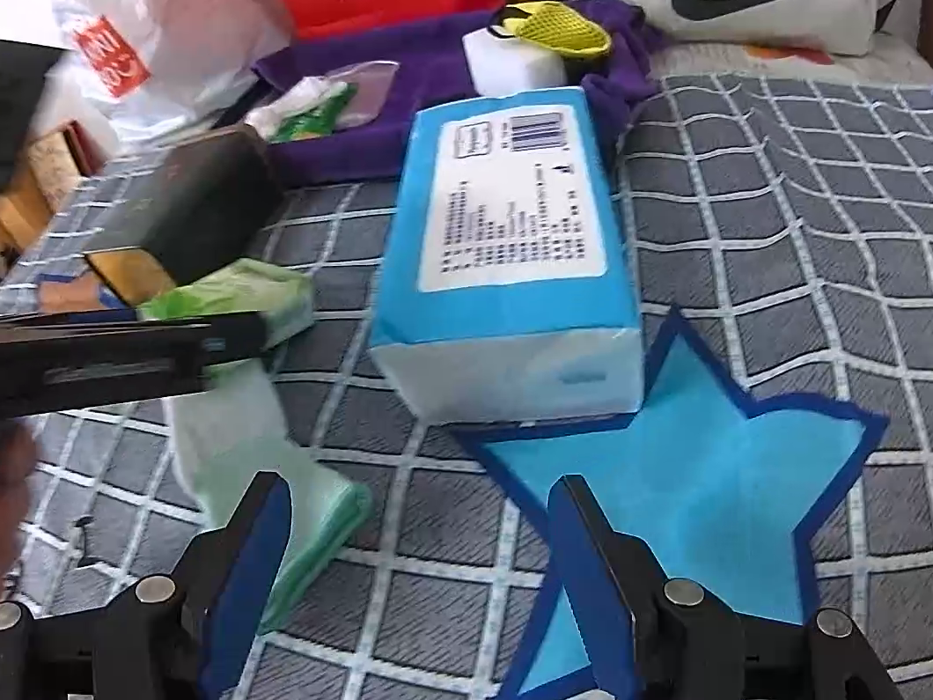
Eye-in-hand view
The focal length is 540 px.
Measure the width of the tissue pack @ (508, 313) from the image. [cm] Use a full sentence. The breadth of the tissue pack @ (508, 313) is about 8.5 cm.
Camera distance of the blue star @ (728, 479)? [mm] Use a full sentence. Along the camera's viewing axis, the blue star @ (728, 479) is 160 mm out.
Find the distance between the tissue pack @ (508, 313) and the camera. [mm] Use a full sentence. Measured from the camera, the tissue pack @ (508, 313) is 168 mm away.
